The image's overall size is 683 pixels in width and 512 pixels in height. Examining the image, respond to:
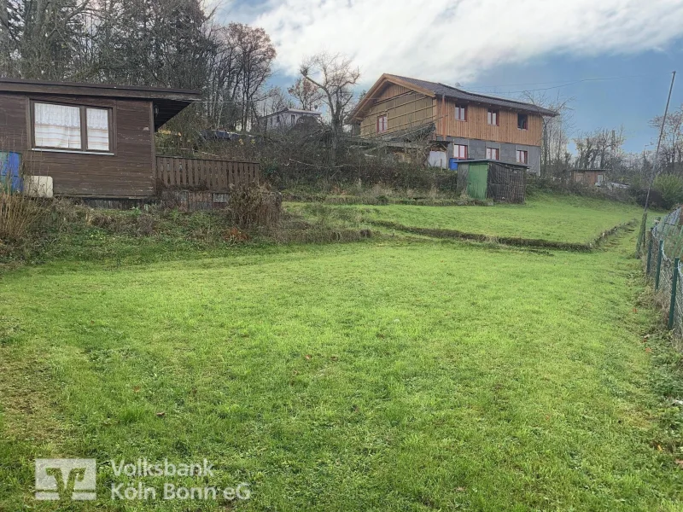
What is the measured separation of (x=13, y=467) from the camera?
3104mm

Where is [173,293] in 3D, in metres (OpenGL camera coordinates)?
(-2.82, -0.62, -7.76)

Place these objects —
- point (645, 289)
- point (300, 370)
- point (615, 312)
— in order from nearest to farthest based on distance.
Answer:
point (300, 370), point (615, 312), point (645, 289)

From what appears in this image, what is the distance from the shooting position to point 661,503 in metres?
3.05

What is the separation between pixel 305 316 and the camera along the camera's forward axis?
6.75 m

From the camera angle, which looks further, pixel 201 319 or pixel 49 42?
pixel 49 42

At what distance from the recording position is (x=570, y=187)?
37.3 meters

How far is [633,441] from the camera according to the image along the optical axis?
375 cm

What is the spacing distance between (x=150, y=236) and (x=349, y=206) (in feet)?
32.1

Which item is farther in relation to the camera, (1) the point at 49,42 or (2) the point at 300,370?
(1) the point at 49,42

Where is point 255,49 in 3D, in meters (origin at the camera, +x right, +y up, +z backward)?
(-6.93, 16.72, -37.31)

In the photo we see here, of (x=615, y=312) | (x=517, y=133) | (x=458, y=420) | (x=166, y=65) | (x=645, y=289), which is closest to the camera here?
(x=458, y=420)

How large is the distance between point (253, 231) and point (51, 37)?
694 inches

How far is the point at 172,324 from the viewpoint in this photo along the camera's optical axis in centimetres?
612

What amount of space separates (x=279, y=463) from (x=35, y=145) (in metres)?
13.4

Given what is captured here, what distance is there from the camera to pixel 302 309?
7.11 m

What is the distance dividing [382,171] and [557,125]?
3943 cm

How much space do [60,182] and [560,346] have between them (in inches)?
534

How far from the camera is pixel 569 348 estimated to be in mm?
5766

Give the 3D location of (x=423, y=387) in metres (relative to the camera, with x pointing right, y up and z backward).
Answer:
(0.81, -1.30, -4.56)

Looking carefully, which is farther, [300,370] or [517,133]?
[517,133]

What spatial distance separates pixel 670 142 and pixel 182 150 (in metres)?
57.4

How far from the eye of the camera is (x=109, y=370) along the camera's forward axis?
183 inches
